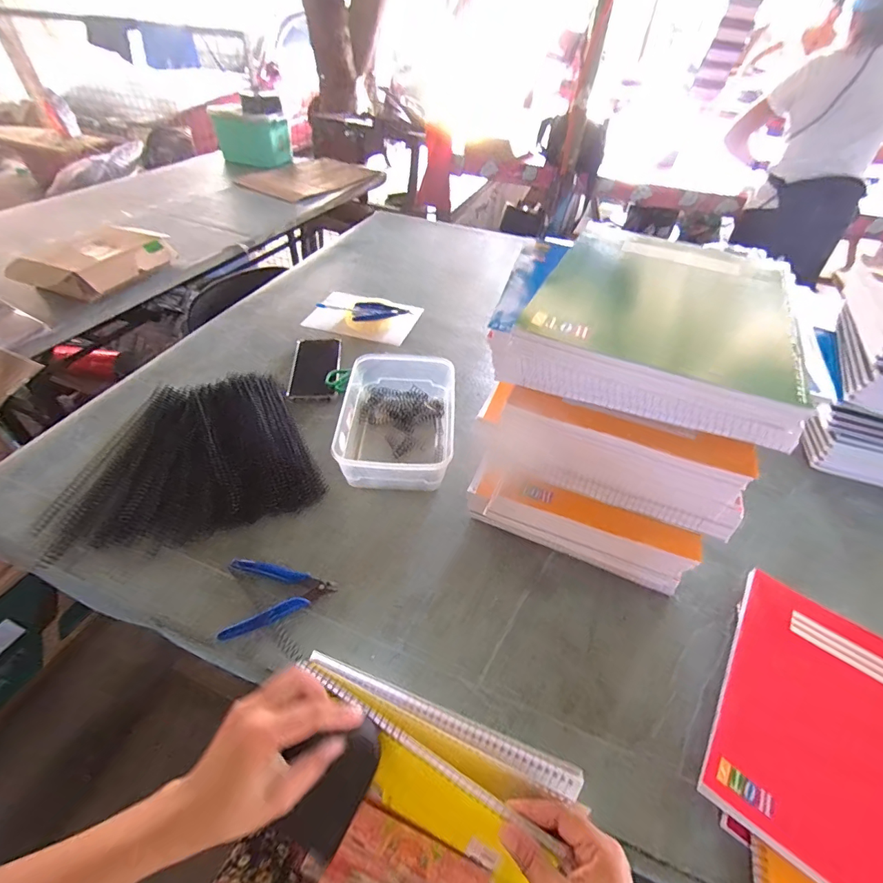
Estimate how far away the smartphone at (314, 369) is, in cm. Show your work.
Edge pixels: (314, 339), (314, 400)
Actual size across the line of sight ≈ 10.7 cm
Size in the image = 400 − 339 = 61 px
Focal length ≈ 430 px
Distance from the camera = focal length × actual size ÷ size in the image = 430 × 10.7 ÷ 61 = 75.4 cm
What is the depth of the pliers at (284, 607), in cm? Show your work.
Edge pixels: (217, 639), (335, 588)
Actual size across the line of sight ≈ 14.2 cm
Size in the image = √((335 − 217)² + (639 − 588)²) = 129 px
Distance from the camera = focal length × actual size ÷ size in the image = 430 × 14.2 ÷ 129 = 47.3 cm
